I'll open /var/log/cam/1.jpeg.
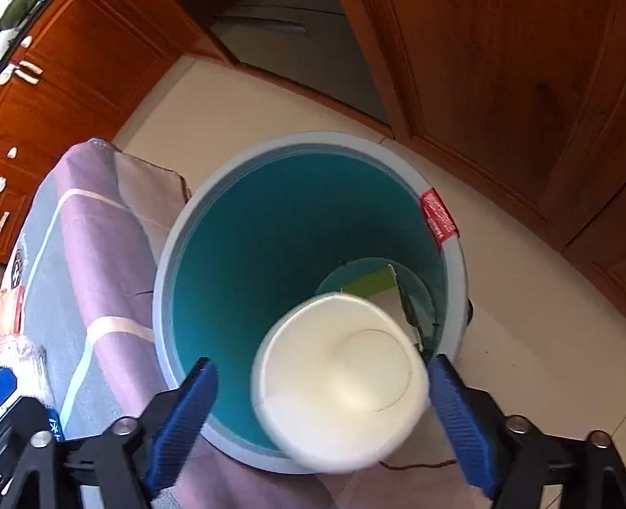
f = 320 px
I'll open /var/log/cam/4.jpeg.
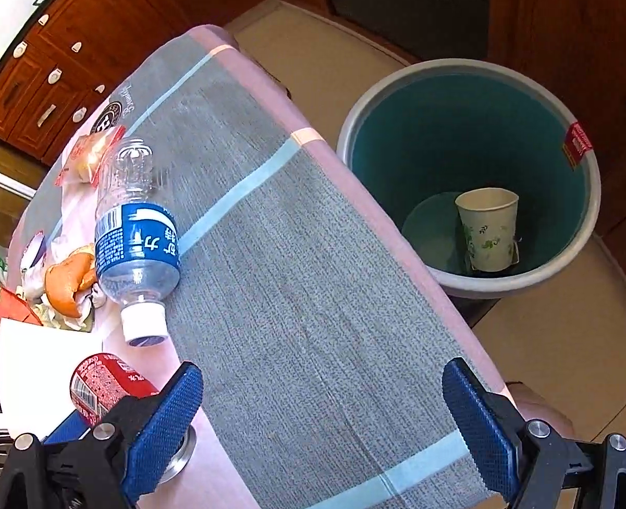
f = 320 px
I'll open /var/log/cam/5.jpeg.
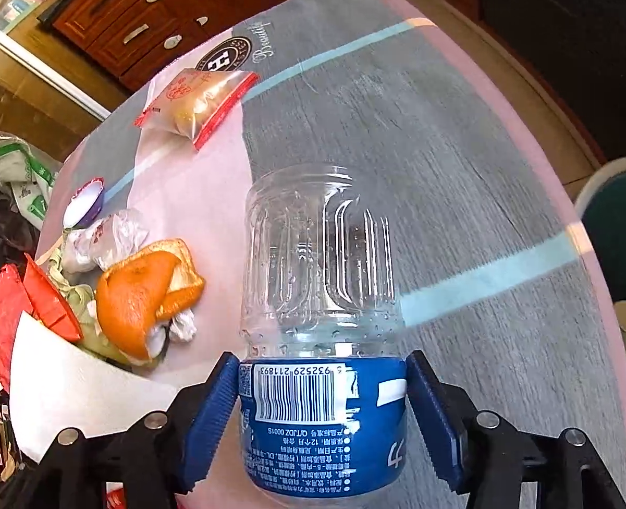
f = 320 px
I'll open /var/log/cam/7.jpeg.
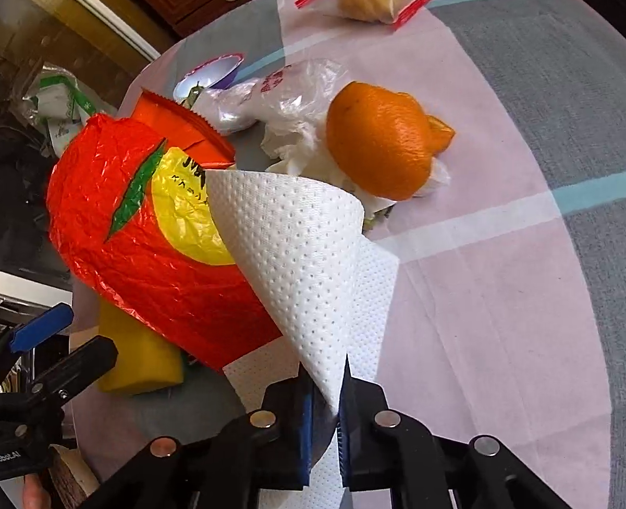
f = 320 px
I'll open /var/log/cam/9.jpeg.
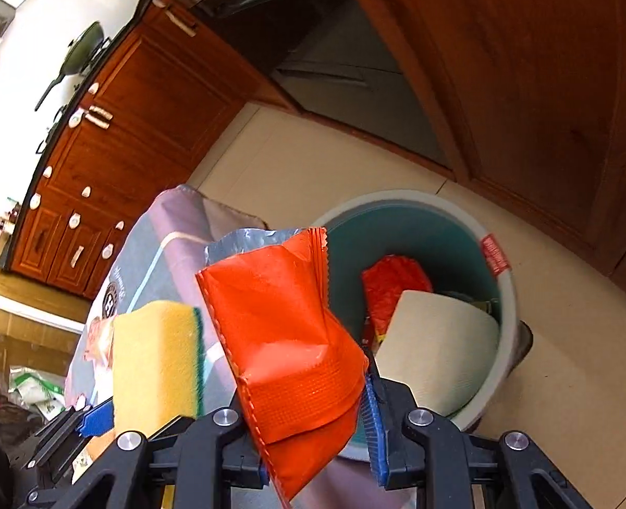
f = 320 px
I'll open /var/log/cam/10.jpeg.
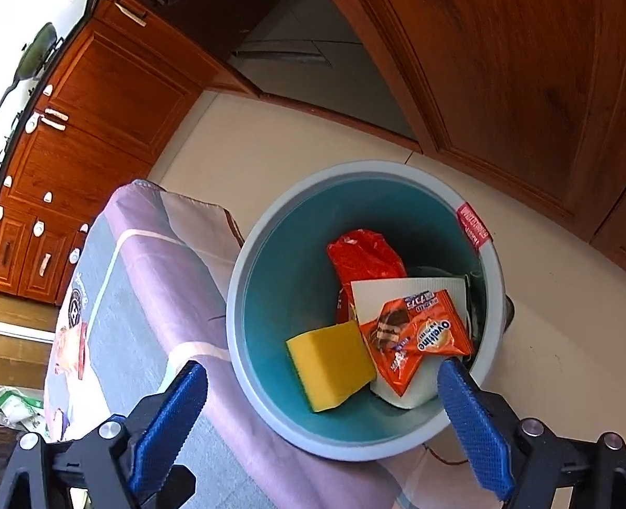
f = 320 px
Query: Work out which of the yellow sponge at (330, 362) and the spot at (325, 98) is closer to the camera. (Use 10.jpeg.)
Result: yellow sponge at (330, 362)
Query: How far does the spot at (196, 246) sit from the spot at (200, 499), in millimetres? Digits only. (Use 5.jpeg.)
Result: 164
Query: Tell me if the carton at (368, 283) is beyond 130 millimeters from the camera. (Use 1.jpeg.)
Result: yes
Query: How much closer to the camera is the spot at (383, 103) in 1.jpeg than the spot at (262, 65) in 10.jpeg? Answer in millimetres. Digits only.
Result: 199
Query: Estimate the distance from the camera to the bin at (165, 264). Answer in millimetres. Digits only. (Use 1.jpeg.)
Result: 245
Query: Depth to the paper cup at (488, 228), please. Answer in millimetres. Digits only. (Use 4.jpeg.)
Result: 294
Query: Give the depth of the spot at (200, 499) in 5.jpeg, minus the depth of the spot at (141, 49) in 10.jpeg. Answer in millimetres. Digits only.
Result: -791
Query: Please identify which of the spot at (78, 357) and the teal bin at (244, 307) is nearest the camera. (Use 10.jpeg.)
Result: teal bin at (244, 307)
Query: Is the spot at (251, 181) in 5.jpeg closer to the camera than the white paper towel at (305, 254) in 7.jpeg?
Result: no
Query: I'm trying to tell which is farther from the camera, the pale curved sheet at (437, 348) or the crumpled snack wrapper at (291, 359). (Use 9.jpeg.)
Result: pale curved sheet
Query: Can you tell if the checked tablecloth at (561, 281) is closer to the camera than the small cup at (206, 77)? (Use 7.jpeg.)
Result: yes
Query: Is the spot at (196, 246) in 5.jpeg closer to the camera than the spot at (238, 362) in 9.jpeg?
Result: no
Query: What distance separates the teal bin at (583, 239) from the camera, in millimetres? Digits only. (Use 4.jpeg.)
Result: 172
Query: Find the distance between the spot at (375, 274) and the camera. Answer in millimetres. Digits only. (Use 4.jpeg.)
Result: 168
